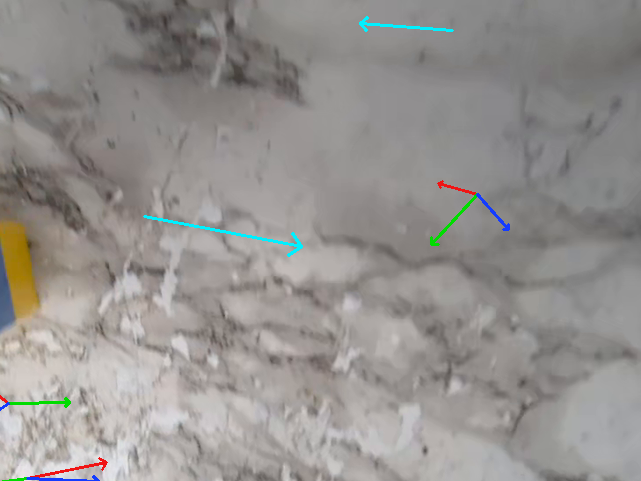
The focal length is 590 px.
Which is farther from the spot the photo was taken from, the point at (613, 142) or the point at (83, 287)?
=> The point at (613, 142)
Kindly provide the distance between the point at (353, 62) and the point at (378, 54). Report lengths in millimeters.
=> 9 mm
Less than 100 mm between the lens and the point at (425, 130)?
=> No
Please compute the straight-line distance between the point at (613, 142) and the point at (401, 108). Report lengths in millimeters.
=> 75 mm
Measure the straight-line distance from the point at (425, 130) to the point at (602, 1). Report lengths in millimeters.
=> 69 mm
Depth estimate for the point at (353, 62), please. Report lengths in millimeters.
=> 237 mm
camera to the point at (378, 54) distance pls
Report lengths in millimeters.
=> 239 mm
